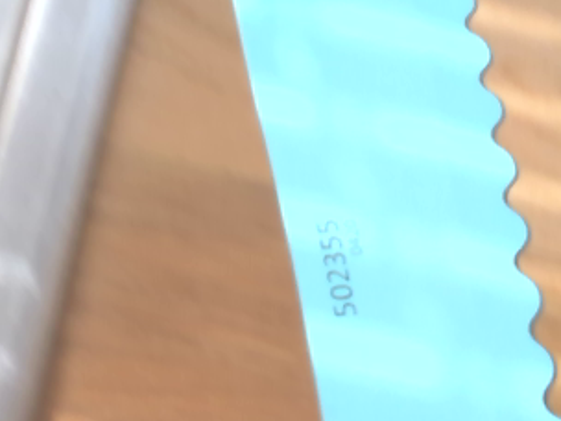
What's the z-distance of the spot at (17, 36) from the camera?
about 0.297 m

What depth would a depth sensor at the camera report for the spot at (56, 300)?
about 0.292 m

Let me know the depth of the spot at (202, 78).
about 0.308 m

I'm wondering how far the spot at (202, 78) is from the spot at (17, 36).
about 0.052 m

Give me the depth of the spot at (67, 408).
about 0.291 m

Please report the distance between the lens and the spot at (486, 8).
about 0.322 m

